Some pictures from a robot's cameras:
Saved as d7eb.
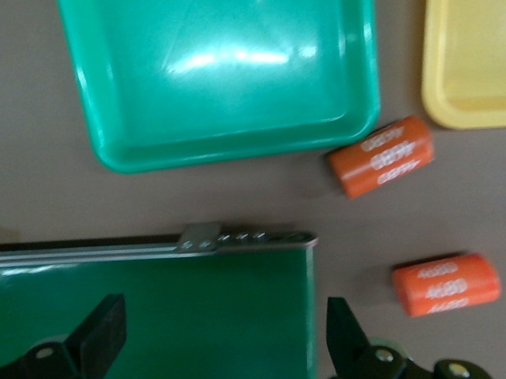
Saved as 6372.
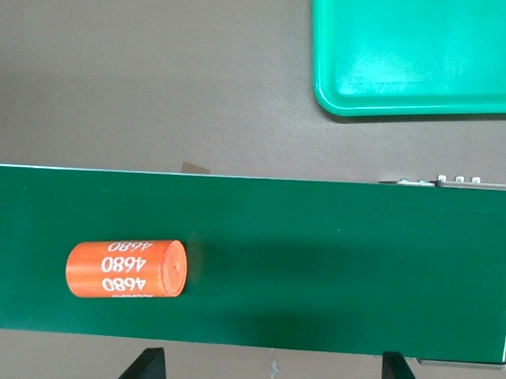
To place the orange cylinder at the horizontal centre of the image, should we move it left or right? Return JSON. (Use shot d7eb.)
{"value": "left"}
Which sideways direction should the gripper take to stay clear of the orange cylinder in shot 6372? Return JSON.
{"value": "right"}
